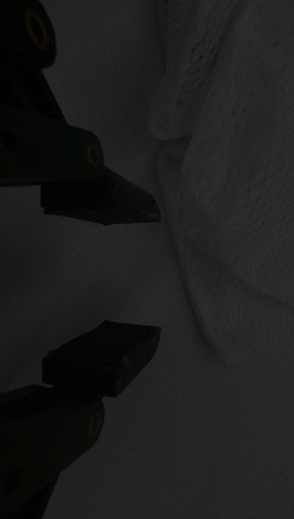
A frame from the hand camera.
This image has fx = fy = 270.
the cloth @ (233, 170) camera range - 12.5 centimeters.
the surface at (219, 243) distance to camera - 13.2 centimeters.
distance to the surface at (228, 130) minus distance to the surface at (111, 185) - 5.2 centimeters.
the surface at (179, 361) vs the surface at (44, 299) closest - The surface at (44, 299).
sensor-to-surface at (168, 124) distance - 14.1 centimeters.
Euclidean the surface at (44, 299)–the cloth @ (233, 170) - 10.6 centimeters.
